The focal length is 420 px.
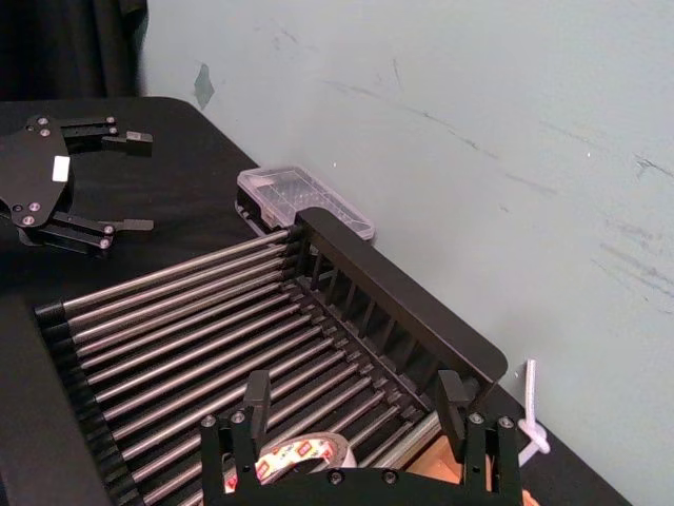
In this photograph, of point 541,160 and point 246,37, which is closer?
point 541,160

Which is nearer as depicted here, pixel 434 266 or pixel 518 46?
pixel 518 46

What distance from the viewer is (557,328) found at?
13.06 inches

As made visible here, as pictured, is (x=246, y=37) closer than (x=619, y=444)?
No

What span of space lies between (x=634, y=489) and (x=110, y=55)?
3.406 ft

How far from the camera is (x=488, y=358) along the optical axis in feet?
0.92

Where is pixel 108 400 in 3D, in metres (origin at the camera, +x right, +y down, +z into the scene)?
(-0.160, 0.098, 0.285)

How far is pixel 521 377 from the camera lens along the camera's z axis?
367mm

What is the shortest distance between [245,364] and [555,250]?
0.26 meters

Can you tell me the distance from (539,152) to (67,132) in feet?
1.12

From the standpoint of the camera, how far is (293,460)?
256 mm

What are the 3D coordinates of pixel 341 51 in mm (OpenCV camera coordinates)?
(2, -221, 438)

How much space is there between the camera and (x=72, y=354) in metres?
0.28

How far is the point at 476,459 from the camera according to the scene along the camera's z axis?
0.14m

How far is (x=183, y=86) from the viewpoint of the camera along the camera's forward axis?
76.6cm

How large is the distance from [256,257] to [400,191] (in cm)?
16.5

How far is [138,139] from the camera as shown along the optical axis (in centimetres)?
30.9

